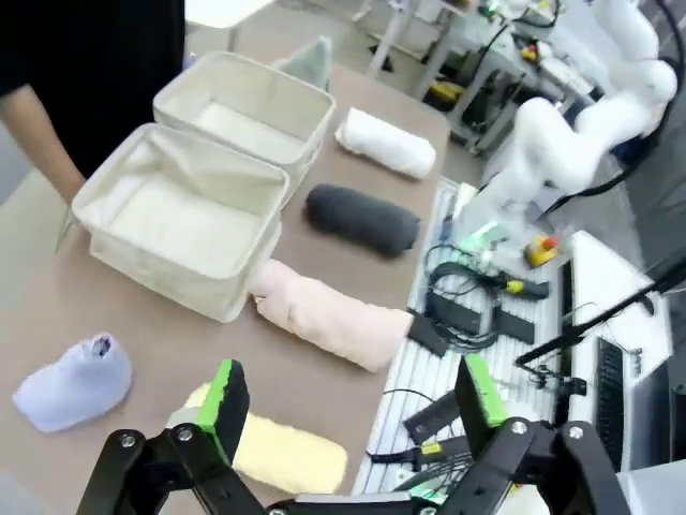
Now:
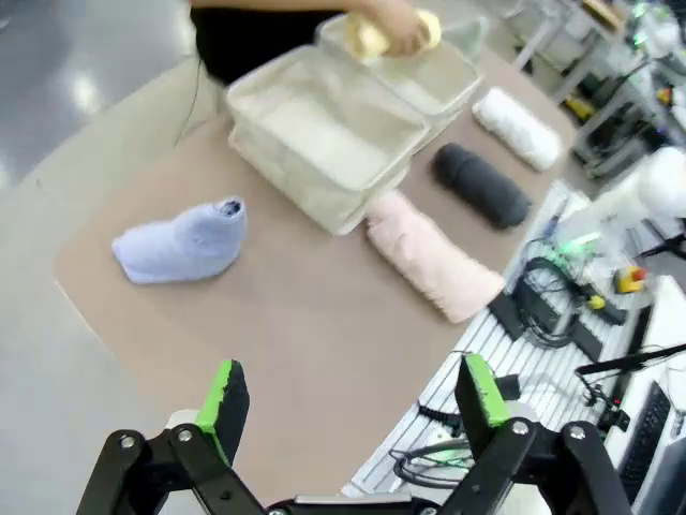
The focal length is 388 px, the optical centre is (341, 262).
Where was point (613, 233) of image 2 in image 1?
[512, 215]
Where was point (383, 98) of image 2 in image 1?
[234, 161]
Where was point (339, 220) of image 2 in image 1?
[223, 308]
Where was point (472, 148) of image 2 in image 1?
[343, 179]
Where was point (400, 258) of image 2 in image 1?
[297, 327]
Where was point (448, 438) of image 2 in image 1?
[411, 475]
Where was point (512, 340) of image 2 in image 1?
[440, 357]
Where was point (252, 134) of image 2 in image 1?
[108, 245]
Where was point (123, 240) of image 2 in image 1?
[21, 393]
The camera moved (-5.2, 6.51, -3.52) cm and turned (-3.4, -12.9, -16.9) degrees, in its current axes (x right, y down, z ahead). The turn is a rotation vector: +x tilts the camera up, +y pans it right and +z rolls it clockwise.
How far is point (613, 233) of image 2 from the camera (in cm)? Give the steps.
Same point in image 1: (512, 215)
Lens distortion: too large to triangulate
Depth ≈ 83.6 cm
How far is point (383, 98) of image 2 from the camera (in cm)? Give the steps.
Same point in image 1: (234, 161)
Lens distortion: too large to triangulate
Depth ≈ 62.7 cm
